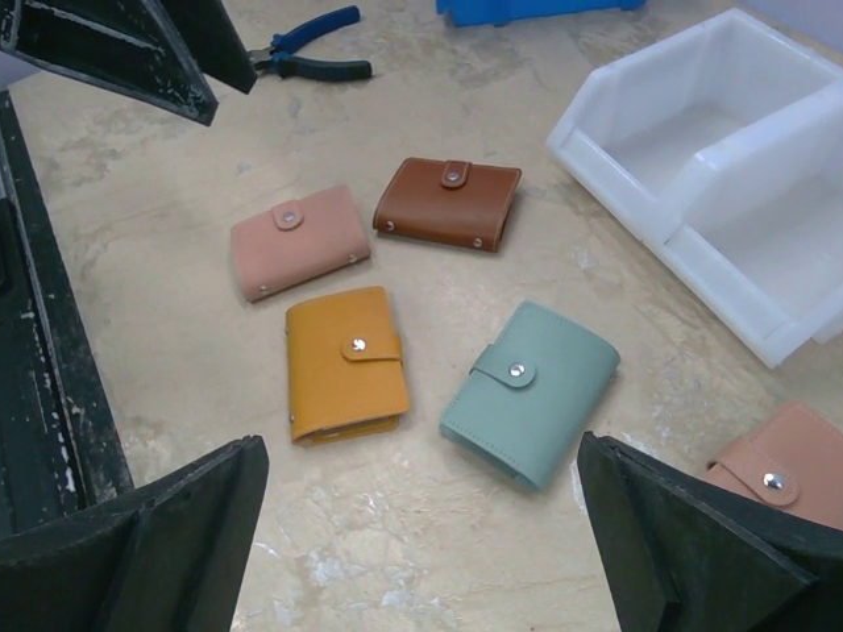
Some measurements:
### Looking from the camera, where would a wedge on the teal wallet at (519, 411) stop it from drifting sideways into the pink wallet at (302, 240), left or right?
Left.

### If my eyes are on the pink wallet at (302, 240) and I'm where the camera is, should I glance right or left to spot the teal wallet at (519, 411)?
Right.

